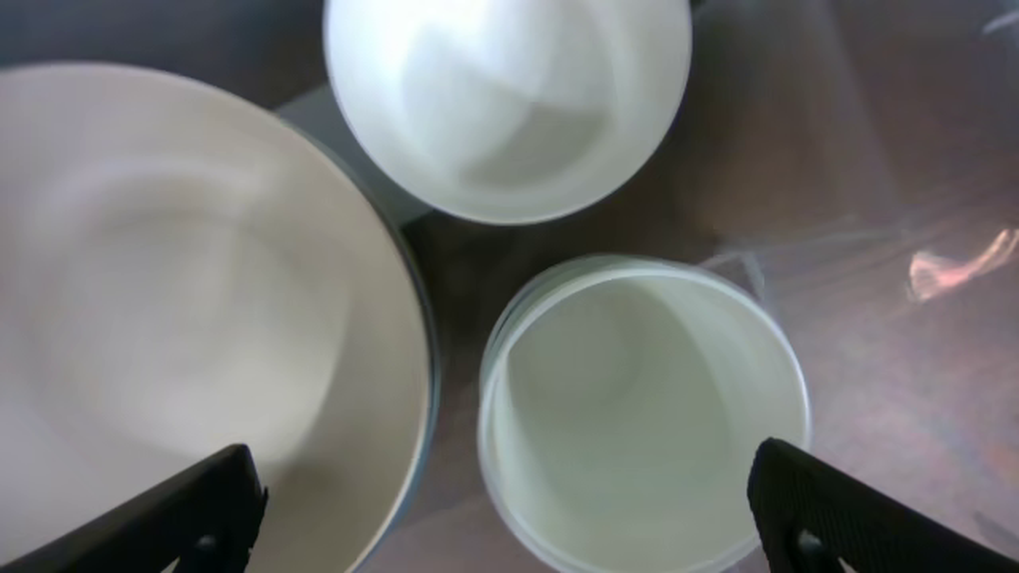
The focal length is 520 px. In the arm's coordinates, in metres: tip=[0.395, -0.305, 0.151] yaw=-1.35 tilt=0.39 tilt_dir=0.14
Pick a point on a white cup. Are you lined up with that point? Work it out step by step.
White cup: pixel (642, 379)
Where the gripper would land: (499, 339)
Gap right in the picture ≈ 0.063 m
Gap up in the picture ≈ -0.015 m
Picture right, in the arm's axes = (cos(yaw), sin(yaw)) = (cos(-1.35), sin(-1.35)) = (0.219, -0.976)
Picture up, in the arm's axes = (-sin(yaw), cos(yaw)) = (0.976, 0.219)
Move = gap right × picture right + gap up × picture up = 0.063 × (0.219, -0.976) + (-0.015) × (0.976, 0.219) = (-0.001, -0.065) m
New position = tip + move = (0.395, -0.305) + (-0.001, -0.065) = (0.394, -0.370) m
Length of the move = √((-0.001)² + (-0.065)²) = 0.065 m
Lined up (within 0.02 m)? 0.065 ≥ 0.02, so no
